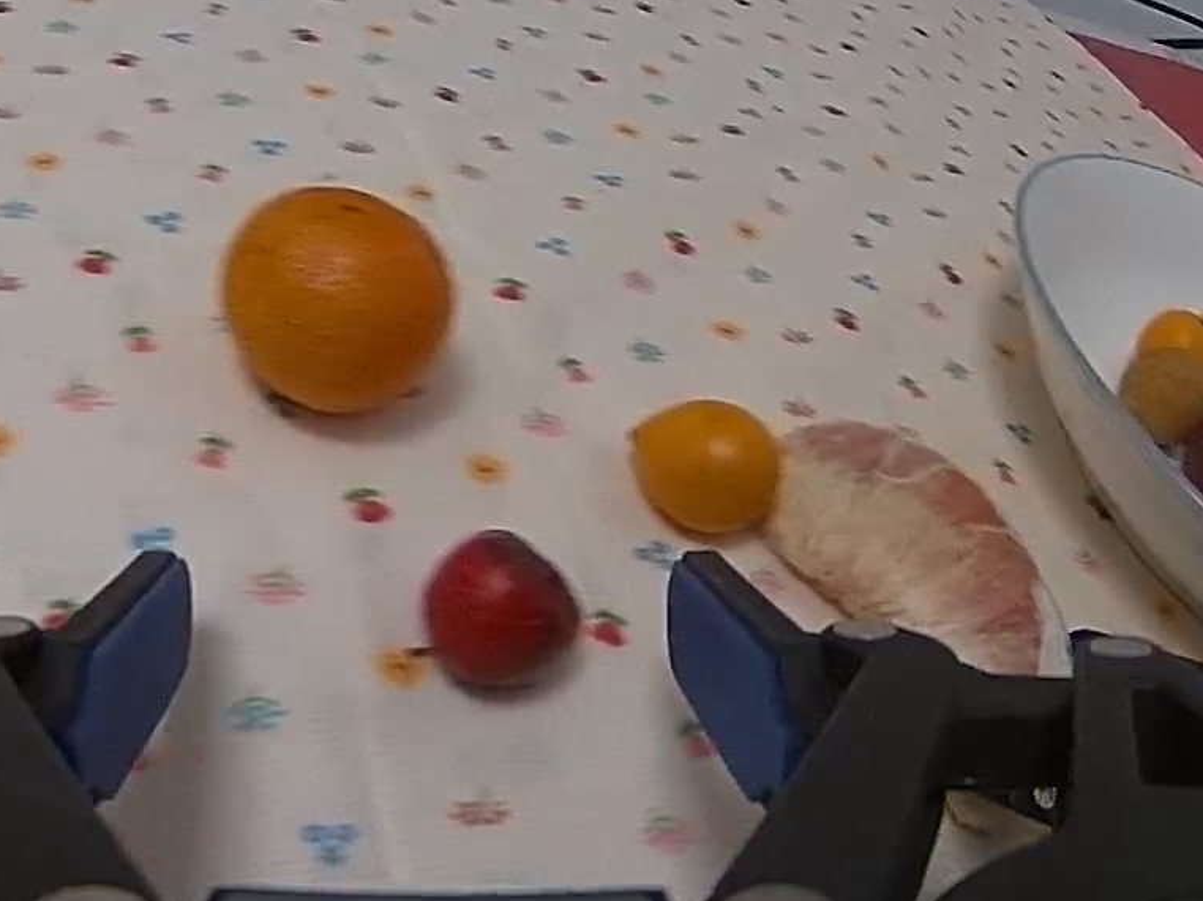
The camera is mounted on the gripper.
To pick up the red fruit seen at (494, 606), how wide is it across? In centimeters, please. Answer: Something like 2.2 cm.
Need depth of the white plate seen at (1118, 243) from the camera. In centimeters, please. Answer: The camera is 30.6 cm from the white plate seen at (1118, 243).
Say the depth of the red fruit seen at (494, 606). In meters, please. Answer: Its depth is about 0.167 m.
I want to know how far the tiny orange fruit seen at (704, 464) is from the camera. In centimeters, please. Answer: Estimated at 20.8 cm.
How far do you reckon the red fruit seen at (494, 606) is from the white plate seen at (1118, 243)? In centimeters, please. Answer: They're about 24.6 cm apart.
